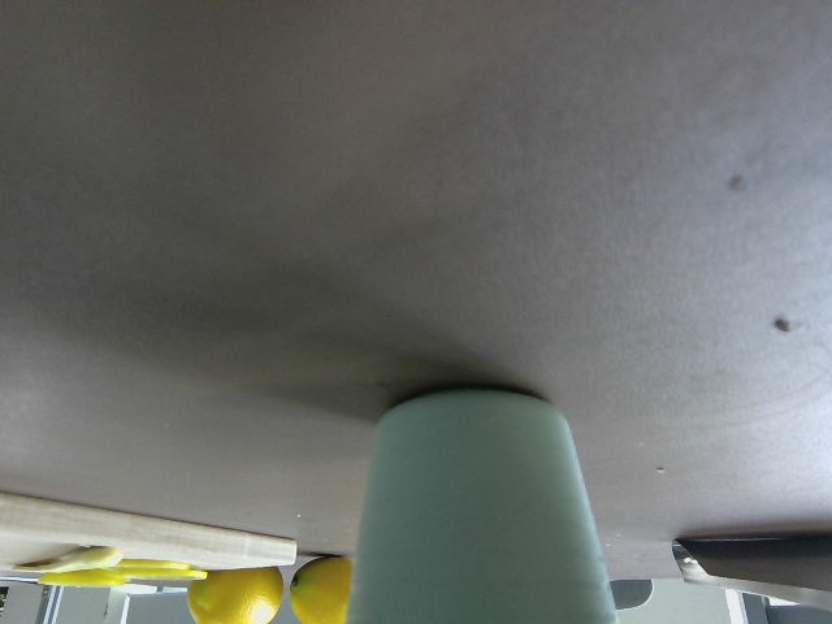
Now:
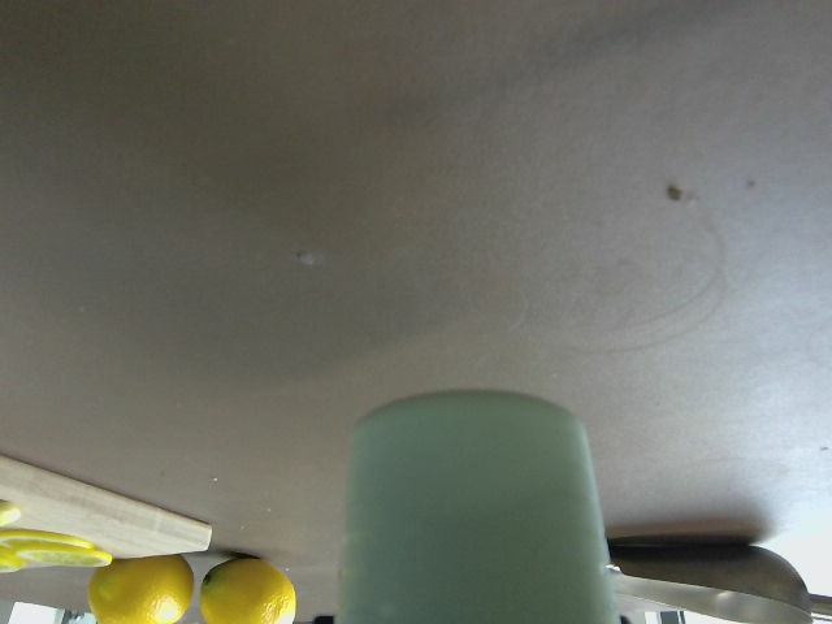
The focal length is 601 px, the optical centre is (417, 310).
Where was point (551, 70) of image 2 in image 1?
[652, 250]
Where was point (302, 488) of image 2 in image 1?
hidden
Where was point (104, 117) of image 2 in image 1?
[177, 309]
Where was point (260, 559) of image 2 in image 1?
[342, 557]
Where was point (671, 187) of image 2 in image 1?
[778, 320]
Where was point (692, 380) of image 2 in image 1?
[789, 441]
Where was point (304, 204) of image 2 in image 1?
[382, 351]
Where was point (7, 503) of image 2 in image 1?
[110, 549]
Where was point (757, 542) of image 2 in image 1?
out of view
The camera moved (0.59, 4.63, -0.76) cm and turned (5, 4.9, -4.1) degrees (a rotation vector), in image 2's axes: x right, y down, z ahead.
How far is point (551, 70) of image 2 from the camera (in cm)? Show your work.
Match in image 1: (652, 250)
Lens distortion: small
Corrected for the turn = (652, 250) rotated by (-5, -4.9, 4.1) degrees = (595, 318)
Disparity in y = 318 - 70 = 248 px
Pixels from centre = 318 - 310 = 8 px
Depth = (focal length × move down - pixels from centre × move ahead) / disparity = (601 × 4.63 - 8 × (-0.76)) / 248 = (2782.63 - (-6.08)) / 248 = 2788.71 / 248 = 11.2 cm
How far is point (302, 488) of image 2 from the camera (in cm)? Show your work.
Match in image 1: hidden, so can't triangulate
Depth by eye ≈ 34.4 cm
